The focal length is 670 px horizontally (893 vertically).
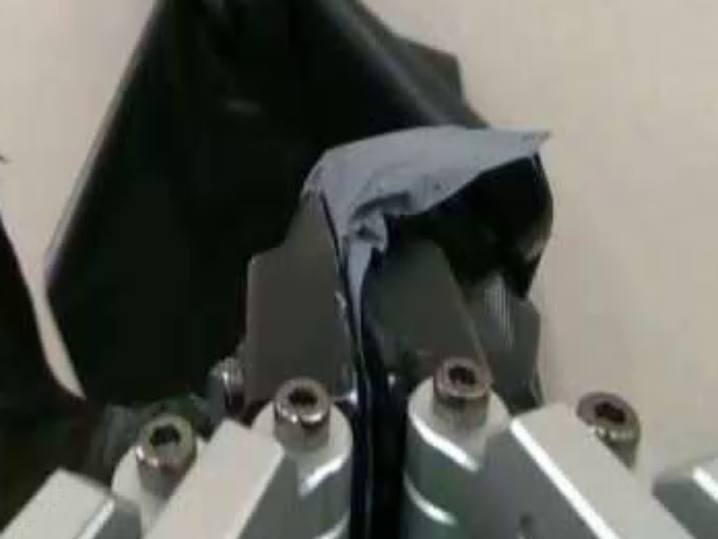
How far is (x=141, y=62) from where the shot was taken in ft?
1.184

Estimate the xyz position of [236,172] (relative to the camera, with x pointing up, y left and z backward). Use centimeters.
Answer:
(4.2, 7.1, -37.7)

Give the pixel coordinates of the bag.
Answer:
(423,174)

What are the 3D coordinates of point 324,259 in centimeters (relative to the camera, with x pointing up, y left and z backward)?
(0.1, 0.6, -11.9)

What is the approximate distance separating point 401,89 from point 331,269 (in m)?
0.222

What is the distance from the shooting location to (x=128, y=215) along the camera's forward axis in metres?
0.385

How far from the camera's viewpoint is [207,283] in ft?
1.341

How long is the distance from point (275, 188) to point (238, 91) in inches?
1.83

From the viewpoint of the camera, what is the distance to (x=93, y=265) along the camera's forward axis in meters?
0.386

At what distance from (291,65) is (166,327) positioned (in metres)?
0.149

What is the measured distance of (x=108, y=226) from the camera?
15.08 inches

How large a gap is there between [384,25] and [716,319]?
226 mm

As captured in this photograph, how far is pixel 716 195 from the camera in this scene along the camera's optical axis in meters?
0.385

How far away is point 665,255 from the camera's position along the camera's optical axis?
400mm

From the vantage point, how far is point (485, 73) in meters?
0.377
